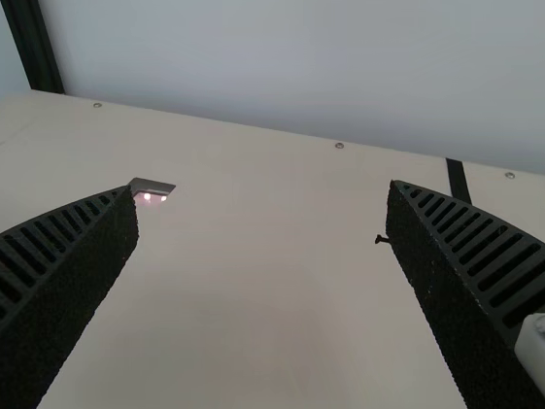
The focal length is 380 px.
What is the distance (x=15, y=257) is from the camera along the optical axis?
3.29 inches

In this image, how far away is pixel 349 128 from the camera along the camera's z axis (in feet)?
2.169

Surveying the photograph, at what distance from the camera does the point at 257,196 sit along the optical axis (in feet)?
1.631

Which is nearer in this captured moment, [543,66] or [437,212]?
[437,212]

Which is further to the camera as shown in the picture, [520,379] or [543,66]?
[543,66]

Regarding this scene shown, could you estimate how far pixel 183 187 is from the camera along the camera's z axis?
50.8 centimetres

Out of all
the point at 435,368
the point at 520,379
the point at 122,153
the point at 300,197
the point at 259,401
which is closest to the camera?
the point at 520,379

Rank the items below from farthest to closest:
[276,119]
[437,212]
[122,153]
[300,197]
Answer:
[276,119], [122,153], [300,197], [437,212]

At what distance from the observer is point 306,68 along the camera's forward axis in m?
0.626

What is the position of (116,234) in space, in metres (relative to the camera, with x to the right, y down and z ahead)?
(-0.045, 0.009, 0.111)

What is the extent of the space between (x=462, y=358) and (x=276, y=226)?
0.376 metres

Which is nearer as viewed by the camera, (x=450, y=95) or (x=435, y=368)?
(x=435, y=368)

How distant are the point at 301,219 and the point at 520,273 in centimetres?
39.2

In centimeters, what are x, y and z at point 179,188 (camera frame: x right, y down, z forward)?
(-12.2, -2.1, 50.5)

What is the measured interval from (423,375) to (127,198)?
29.4 cm

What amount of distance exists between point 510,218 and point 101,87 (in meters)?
0.751

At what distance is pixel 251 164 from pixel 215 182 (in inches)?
2.63

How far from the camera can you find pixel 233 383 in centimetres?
30.4

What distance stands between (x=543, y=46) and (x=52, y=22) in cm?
82.6

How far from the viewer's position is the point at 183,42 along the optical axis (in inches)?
26.10

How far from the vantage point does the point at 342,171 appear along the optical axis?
0.553m

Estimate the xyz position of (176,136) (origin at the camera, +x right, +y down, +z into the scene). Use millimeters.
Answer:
(-154, -110, 618)

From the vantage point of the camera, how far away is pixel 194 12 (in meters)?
0.627
